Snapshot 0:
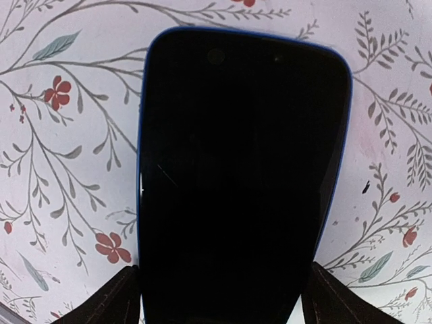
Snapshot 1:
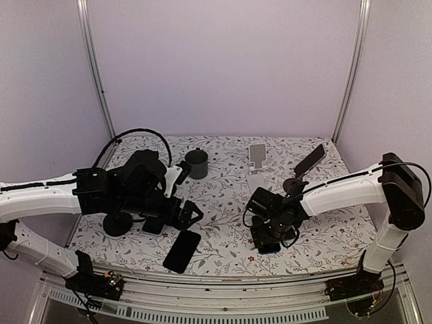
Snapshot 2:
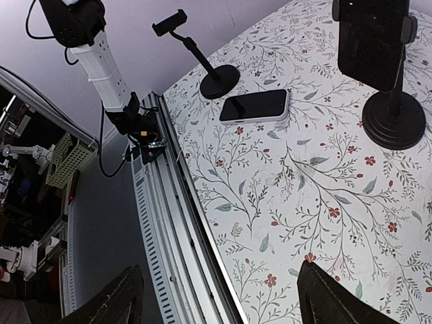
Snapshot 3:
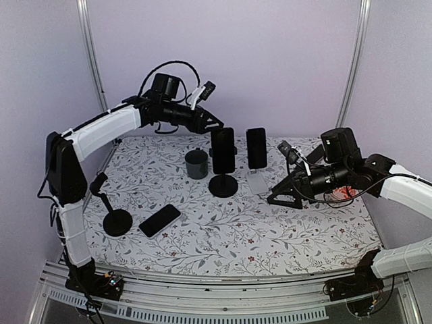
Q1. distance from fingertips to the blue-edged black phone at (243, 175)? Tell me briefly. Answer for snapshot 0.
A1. Roughly 4.9 cm.

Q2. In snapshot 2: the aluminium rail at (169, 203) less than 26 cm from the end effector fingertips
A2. Nope

